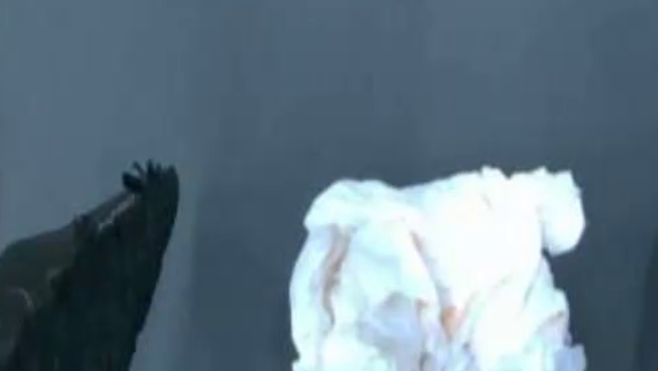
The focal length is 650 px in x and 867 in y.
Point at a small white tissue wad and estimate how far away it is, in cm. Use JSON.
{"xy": [425, 300], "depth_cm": 9.9}
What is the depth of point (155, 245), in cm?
11.2
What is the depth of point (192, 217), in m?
0.13
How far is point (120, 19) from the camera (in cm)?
14.0
